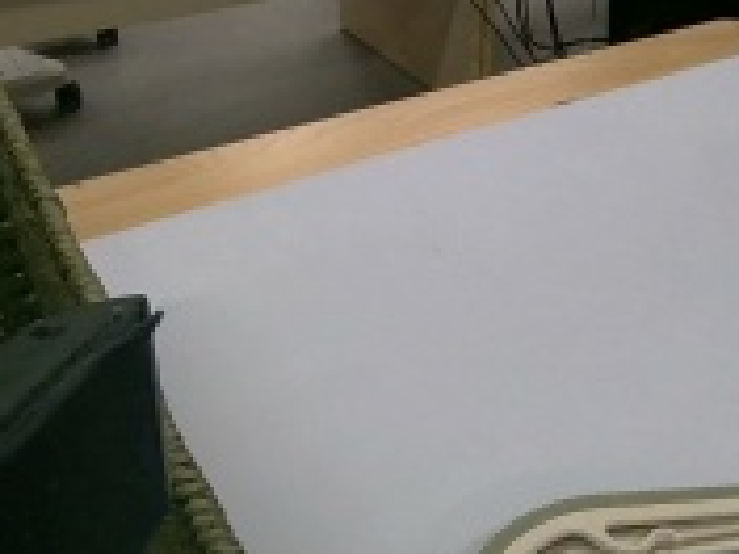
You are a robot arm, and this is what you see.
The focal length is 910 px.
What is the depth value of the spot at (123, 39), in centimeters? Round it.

229

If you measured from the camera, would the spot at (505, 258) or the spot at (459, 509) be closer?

spot at (459, 509)

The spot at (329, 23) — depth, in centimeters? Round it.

237

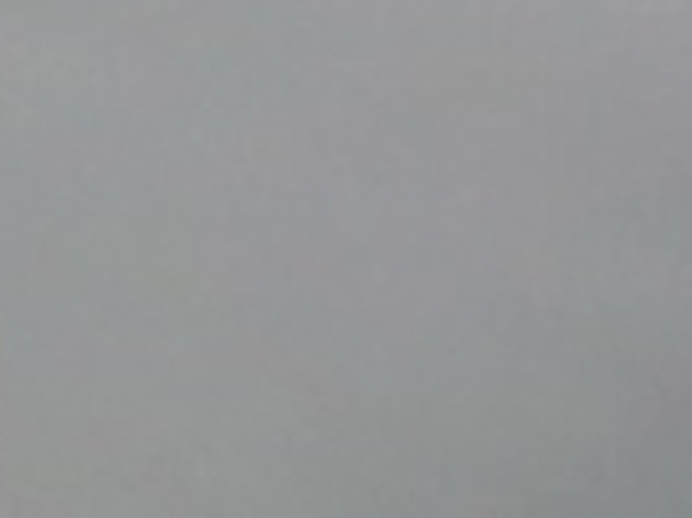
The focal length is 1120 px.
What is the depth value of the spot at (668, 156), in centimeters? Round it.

32

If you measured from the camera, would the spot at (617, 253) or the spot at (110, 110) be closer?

spot at (617, 253)

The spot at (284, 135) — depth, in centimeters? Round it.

35

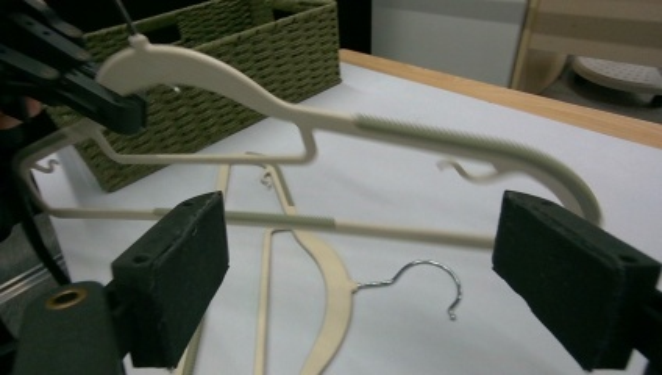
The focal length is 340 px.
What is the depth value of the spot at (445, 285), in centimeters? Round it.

25

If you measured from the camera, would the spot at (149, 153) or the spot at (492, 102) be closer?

spot at (149, 153)

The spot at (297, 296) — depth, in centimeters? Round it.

26

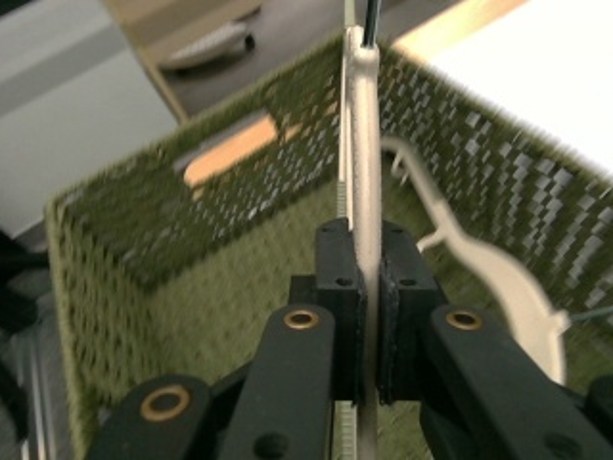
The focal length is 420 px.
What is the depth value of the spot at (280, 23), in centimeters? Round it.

194

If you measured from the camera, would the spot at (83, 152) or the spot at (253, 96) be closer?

spot at (253, 96)

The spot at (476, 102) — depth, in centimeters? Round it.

23

